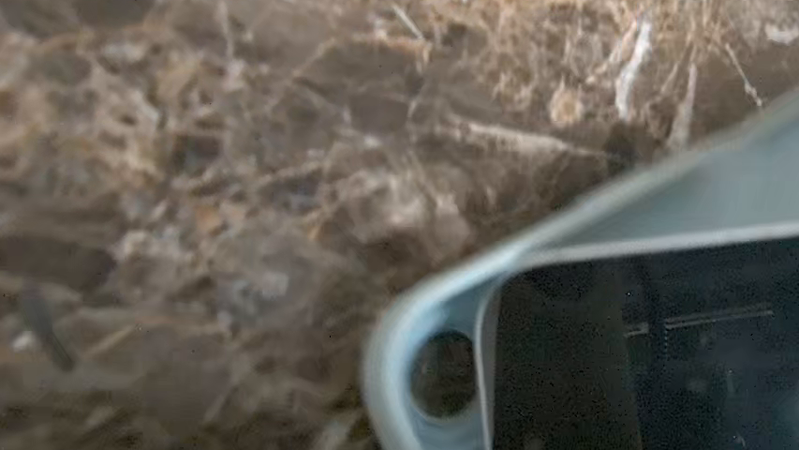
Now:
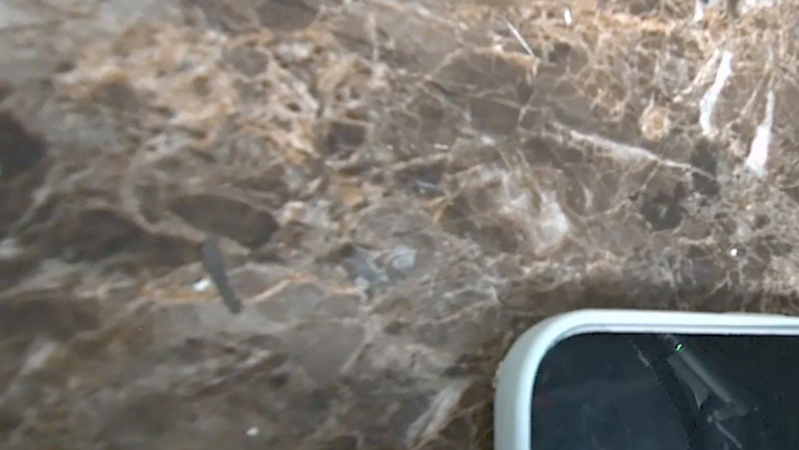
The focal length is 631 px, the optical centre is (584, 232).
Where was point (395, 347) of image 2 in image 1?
[269, 386]
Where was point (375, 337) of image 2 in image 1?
[243, 377]
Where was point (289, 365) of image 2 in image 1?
[140, 421]
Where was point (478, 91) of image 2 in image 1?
[358, 85]
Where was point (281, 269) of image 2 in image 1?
[122, 312]
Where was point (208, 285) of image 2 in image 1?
[29, 340]
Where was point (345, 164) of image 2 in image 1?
[197, 183]
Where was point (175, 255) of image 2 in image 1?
out of view
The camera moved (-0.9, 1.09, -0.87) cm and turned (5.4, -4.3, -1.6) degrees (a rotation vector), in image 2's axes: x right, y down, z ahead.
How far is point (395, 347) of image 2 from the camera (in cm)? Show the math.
Match in image 1: (269, 386)
Lens distortion: small, but non-square pixels can throw off triangulation
Depth by eye: about 10.0 cm
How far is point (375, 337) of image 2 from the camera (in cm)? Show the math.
Match in image 1: (243, 377)
Lens distortion: small, but non-square pixels can throw off triangulation
Depth by eye: about 9.9 cm
